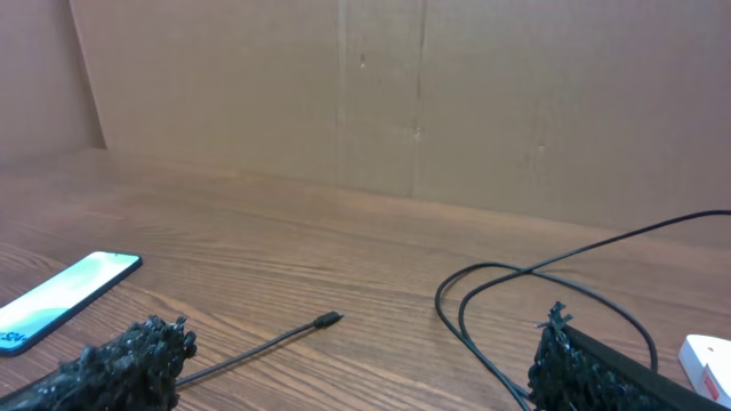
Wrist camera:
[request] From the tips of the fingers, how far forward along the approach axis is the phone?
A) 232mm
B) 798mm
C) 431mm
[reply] A
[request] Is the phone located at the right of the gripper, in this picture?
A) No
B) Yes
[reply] A
